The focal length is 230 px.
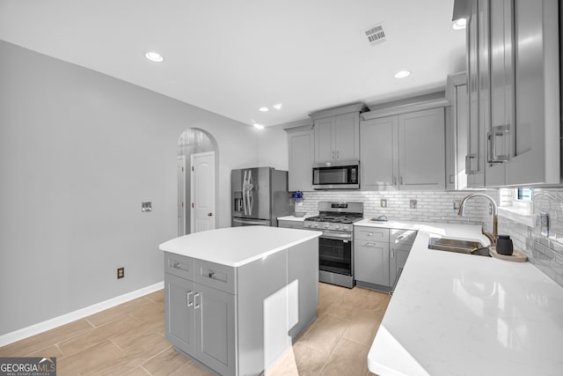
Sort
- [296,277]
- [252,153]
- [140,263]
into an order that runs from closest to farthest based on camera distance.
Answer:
[296,277], [140,263], [252,153]

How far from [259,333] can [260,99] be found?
2914 mm

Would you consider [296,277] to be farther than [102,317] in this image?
No

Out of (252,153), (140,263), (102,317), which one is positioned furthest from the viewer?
(252,153)

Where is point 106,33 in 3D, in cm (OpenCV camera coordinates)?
(-149, -132, 200)

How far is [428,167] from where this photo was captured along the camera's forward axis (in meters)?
3.03

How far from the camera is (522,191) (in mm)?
1670

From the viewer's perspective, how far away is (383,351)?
2.00 ft

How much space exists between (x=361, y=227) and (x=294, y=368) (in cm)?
194

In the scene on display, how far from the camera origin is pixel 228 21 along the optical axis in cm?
185

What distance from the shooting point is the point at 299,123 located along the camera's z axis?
4.28 meters

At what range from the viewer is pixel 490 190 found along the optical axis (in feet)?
8.22

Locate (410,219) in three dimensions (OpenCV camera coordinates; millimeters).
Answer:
(1896, 466, 3445)

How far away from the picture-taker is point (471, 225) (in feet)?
9.86

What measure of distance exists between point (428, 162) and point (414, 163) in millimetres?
159

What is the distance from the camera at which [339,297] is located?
117 inches

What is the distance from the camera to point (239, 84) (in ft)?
9.66

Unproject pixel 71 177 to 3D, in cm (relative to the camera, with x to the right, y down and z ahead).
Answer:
(-224, -11, 250)

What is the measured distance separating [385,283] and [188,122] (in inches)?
144

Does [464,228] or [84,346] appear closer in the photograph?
[84,346]

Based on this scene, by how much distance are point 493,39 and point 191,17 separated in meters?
1.92

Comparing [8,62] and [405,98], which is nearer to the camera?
[8,62]

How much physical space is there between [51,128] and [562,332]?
375cm
